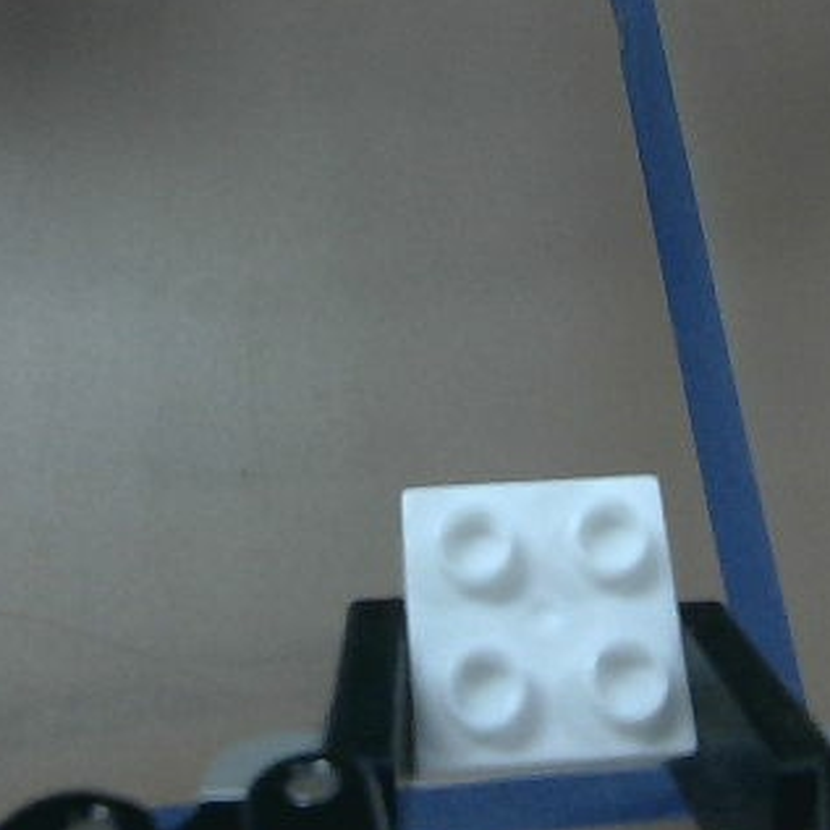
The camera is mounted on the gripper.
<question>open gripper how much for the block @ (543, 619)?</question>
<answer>0.031 meters</answer>
